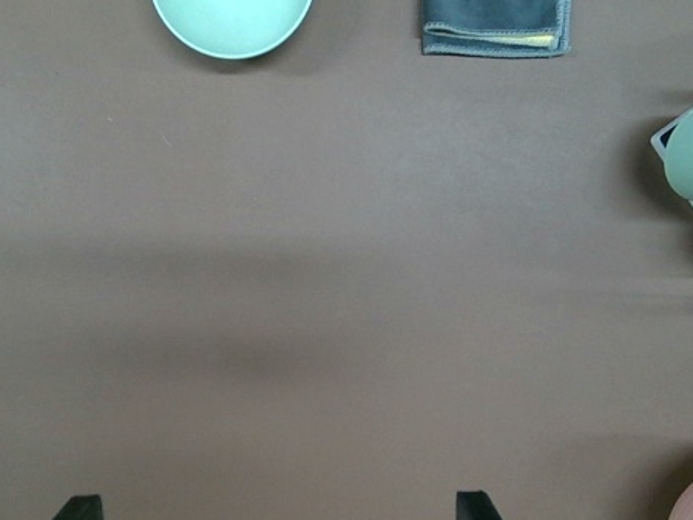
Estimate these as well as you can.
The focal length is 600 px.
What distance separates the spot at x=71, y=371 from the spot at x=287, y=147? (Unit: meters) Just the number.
0.303
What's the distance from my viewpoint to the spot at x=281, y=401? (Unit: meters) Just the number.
0.568
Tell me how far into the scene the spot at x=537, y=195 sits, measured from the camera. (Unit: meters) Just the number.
0.543
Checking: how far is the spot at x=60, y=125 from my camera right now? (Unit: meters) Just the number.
0.545
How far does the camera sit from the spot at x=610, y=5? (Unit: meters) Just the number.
0.525
